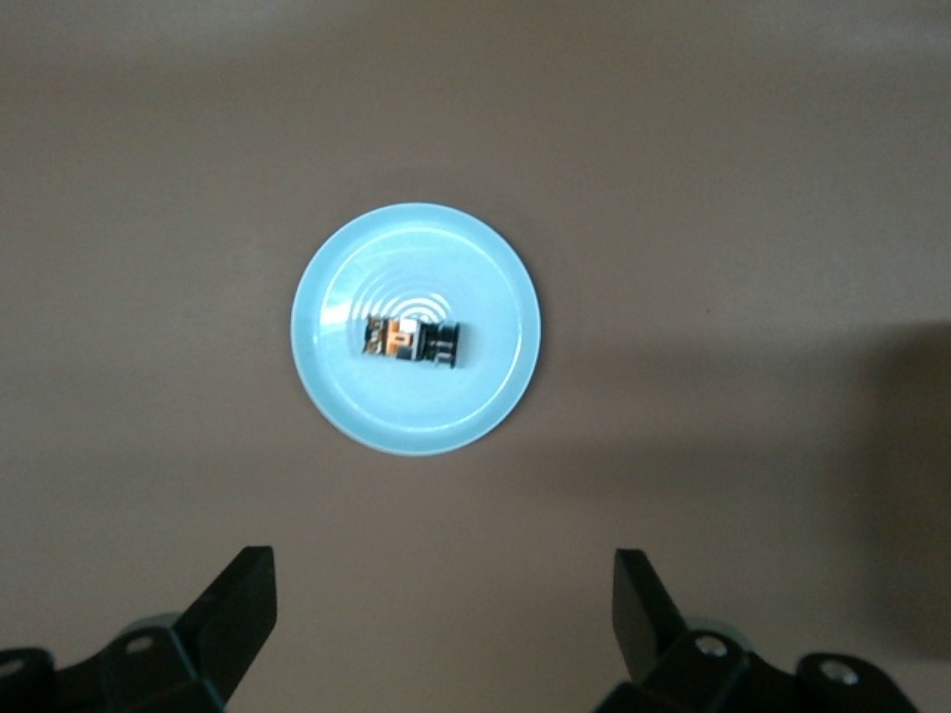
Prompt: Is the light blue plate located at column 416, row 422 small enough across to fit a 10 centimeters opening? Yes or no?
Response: no

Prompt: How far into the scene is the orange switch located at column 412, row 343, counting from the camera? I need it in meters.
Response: 0.407 meters

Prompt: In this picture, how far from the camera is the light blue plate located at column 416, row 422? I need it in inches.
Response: 17.4 inches

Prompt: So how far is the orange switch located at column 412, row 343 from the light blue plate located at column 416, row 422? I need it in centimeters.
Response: 6.8 centimeters

